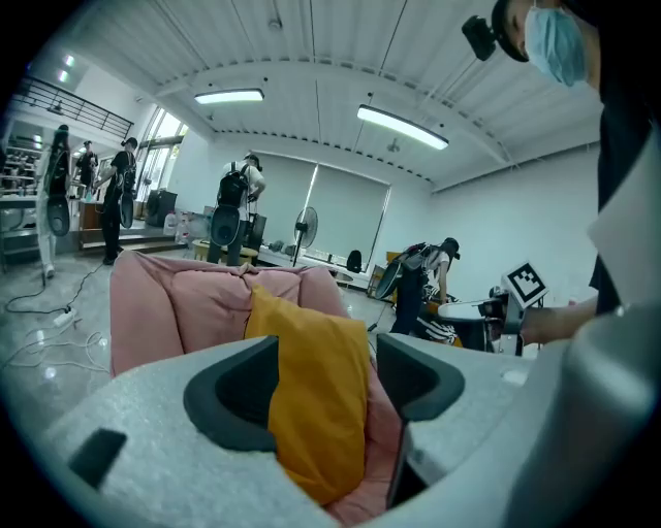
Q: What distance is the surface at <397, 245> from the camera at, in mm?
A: 3461 mm
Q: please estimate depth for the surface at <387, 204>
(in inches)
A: 130.5 in
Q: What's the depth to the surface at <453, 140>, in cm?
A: 157.6 cm
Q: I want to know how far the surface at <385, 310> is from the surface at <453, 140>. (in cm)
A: 302.6 cm
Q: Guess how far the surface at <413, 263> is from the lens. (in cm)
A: 138.0 cm
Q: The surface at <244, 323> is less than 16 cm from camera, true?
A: No
